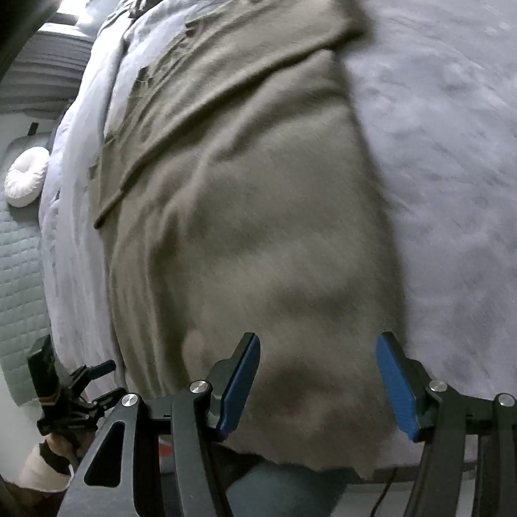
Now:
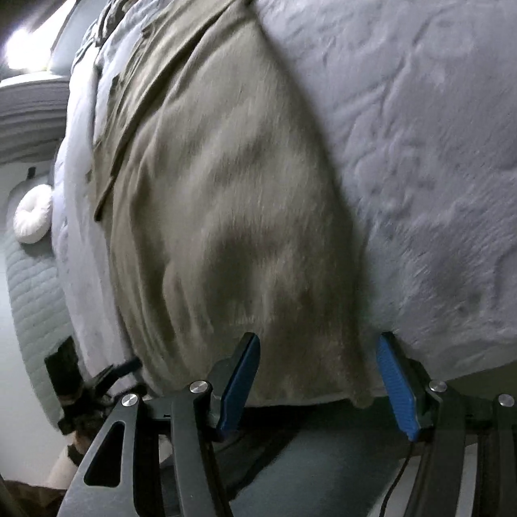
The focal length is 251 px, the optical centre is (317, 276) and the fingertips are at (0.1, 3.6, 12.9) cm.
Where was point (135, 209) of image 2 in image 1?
[156, 259]
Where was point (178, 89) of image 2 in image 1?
[233, 146]
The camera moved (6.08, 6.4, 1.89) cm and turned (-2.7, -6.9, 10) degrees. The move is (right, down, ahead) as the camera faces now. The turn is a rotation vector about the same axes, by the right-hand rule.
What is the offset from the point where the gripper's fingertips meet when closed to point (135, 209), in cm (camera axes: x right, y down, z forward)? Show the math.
Match in image 1: (156, 259)
Lens distortion: too large to triangulate
Depth by eye: about 19.7 cm
Right of the camera: about -18.4 cm
Down from the camera: about -6.7 cm
From the fingertips = (right, down, depth) - fingertips = (-18.4, -6.7, 19.7) - (0.1, 3.6, 12.9) = (-18.5, -10.3, 6.8) cm
Between the fingers? no
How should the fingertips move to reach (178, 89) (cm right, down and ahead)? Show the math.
Match in image 1: (233, 146)
Lens distortion: too large to triangulate
Depth by eye: about 14.0 cm
Right of the camera: about -11.6 cm
Down from the camera: about -15.6 cm
From the fingertips = (right, down, depth) - fingertips = (-11.6, -15.6, 14.0) - (0.1, 3.6, 12.9) = (-11.7, -19.2, 1.1) cm
Between the fingers? no
